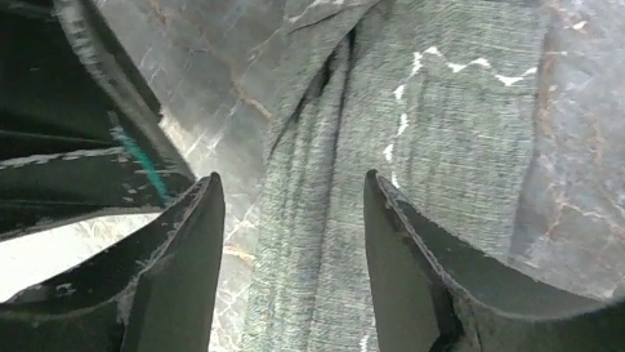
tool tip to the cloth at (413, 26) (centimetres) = 7.3
